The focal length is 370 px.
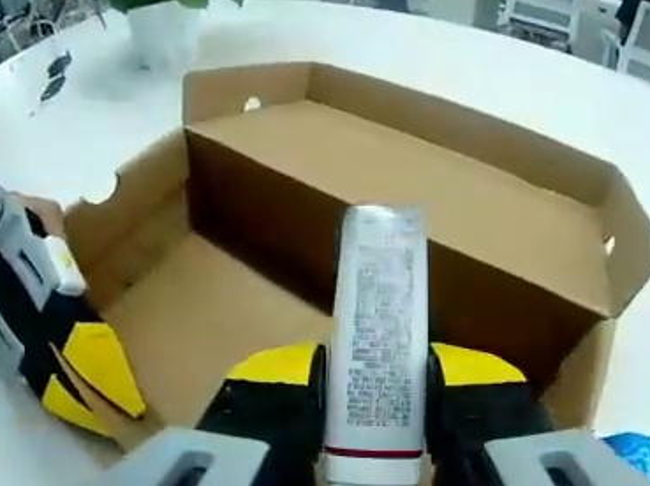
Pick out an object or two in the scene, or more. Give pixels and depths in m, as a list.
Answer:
- open shoe box (390, 192): 0.201 m

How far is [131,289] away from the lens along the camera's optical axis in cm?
25.6

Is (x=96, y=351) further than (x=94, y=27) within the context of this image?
No

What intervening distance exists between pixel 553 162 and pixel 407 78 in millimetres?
318

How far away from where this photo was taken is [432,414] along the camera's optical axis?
0.280 ft

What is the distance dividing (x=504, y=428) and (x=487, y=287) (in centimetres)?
10.6

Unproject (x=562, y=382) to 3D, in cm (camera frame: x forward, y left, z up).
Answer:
(14.4, -11.1, -7.4)

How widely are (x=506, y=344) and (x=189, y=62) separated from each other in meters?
0.644

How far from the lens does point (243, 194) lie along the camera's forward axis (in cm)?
23.8

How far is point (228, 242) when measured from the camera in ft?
0.940

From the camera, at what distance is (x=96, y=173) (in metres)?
0.363

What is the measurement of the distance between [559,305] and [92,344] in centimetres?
21.1

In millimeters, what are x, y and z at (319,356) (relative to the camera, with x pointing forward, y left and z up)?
(104, 2, -33)

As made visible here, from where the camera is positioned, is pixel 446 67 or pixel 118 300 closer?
pixel 118 300

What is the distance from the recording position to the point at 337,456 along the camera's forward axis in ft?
0.276

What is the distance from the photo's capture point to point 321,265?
9.21 inches

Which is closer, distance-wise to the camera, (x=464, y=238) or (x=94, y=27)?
(x=464, y=238)

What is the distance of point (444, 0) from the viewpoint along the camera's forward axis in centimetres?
235.8
